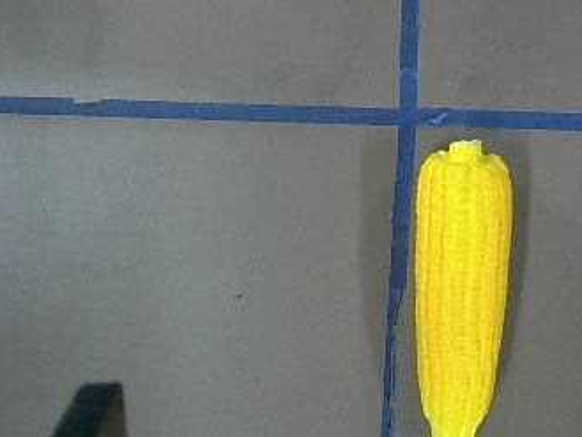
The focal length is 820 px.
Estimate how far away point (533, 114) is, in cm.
46.1
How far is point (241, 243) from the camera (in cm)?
47.2
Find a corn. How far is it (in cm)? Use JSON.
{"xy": [466, 183], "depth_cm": 42.3}
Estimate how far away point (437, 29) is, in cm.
45.5
